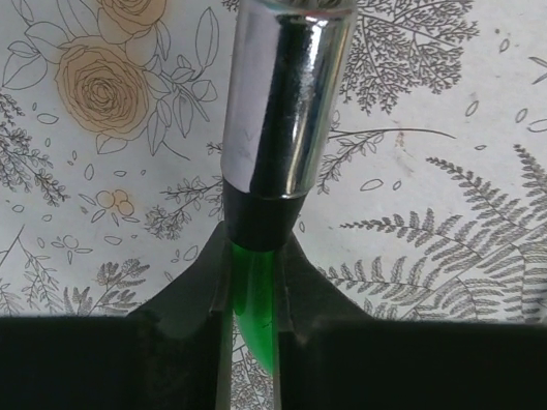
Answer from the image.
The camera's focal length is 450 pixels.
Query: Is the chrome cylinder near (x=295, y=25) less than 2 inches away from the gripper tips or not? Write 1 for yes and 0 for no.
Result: 0
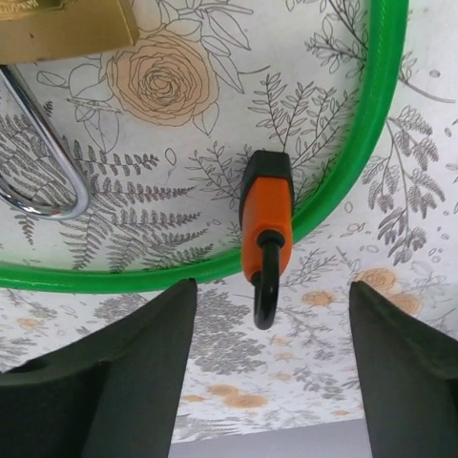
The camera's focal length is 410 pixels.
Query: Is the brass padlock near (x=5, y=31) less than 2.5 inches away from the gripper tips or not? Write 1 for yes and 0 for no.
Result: 0
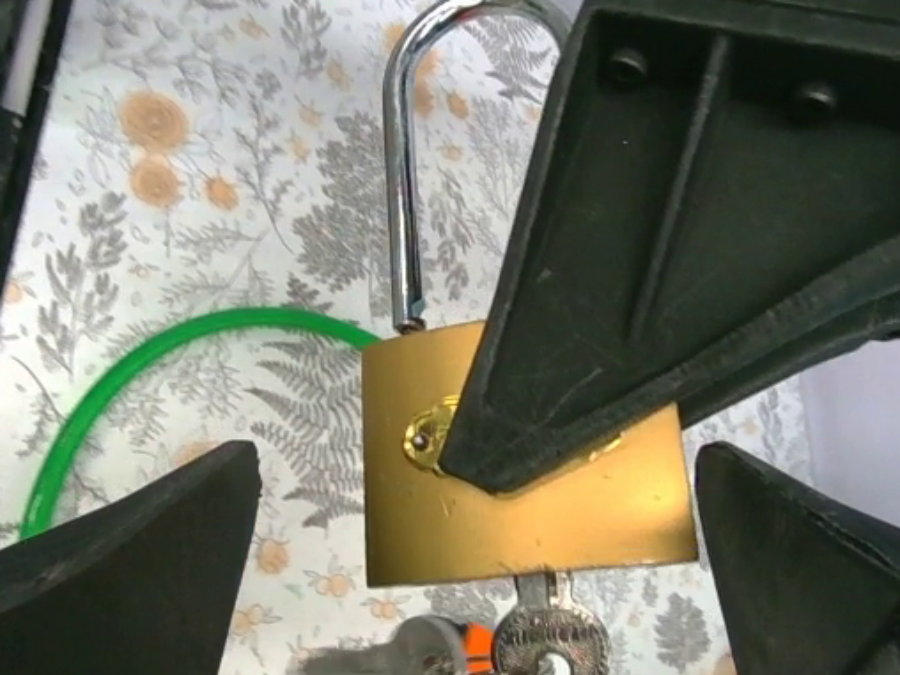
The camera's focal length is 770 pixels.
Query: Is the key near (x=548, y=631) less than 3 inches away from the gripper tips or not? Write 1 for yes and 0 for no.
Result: 1
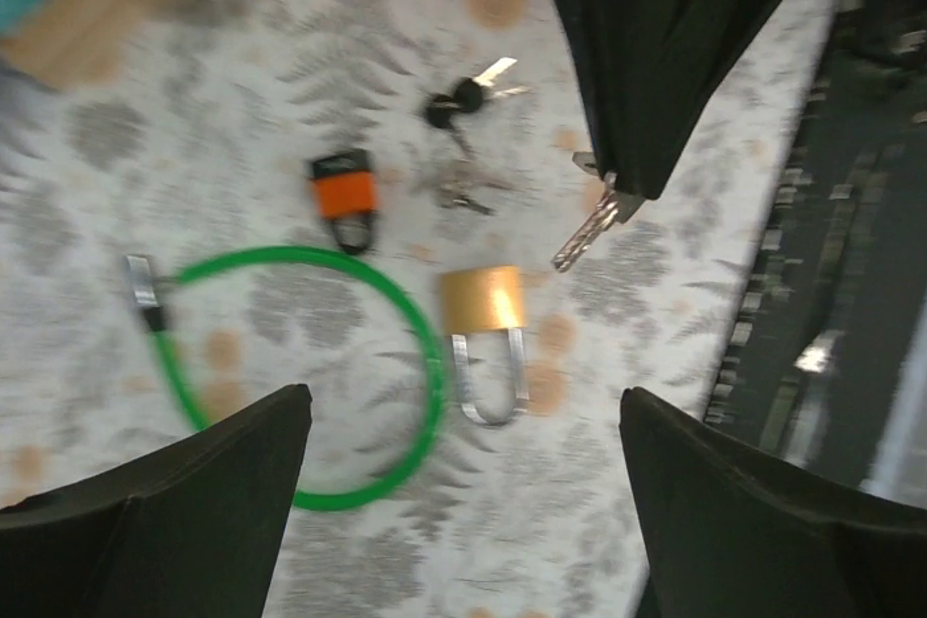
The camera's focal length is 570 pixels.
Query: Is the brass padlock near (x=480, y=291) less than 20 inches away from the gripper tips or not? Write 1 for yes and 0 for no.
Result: 1
